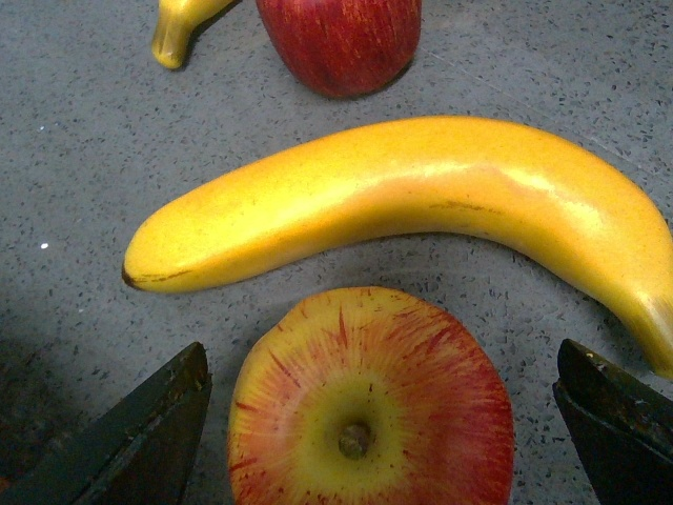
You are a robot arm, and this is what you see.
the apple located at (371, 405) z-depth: 8.7 cm
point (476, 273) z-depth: 15.9 cm
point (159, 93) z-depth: 22.2 cm
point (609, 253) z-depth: 12.4 cm
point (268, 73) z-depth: 21.6 cm
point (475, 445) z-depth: 8.3 cm
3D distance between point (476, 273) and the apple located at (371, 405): 8.9 cm
